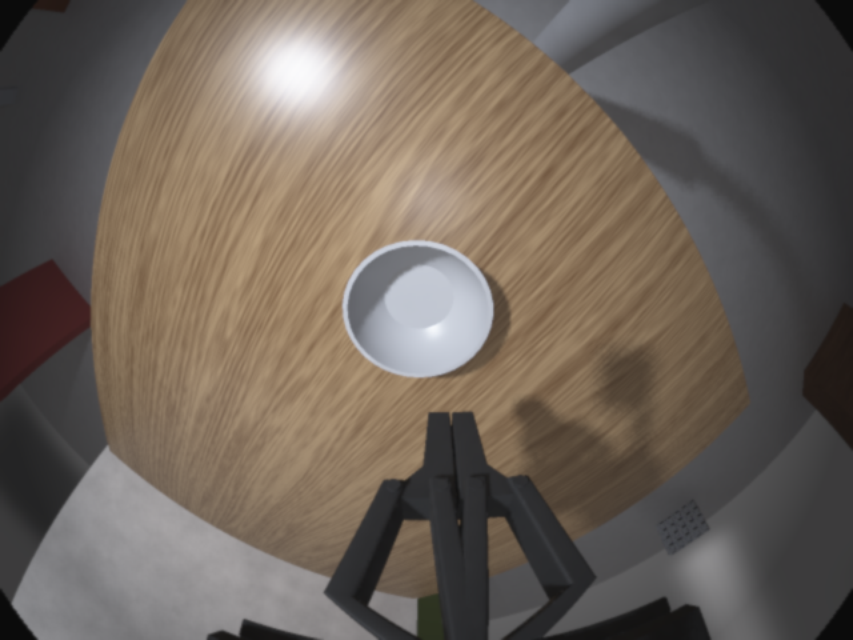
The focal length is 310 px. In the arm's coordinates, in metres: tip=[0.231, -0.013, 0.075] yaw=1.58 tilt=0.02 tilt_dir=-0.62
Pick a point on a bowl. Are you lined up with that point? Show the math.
Bowl: pixel (417, 308)
Where the gripper would land: (442, 316)
Gap right in the image ≈ -0.017 m
Gap up in the image ≈ 0.006 m
Image right, in the arm's axes = (cos(yaw), sin(yaw)) = (cos(1.58), sin(1.58)) = (-0.009, 1.000)
Image up, in the arm's axes = (-sin(yaw), cos(yaw)) = (-1.000, -0.009)
Move = gap right × image right + gap up × image up = -0.017 × (-0.009, 1.000) + 0.006 × (-1.000, -0.009) = (-0.006, -0.017) m
Target = tip + move = (0.231, -0.013) + (-0.006, -0.017) = (0.225, -0.030) m
Distance to move = √((-0.006)² + (-0.017)²) = 0.018 m
Lined up (within 0.02 m)? 0.018 < 0.02, so yes
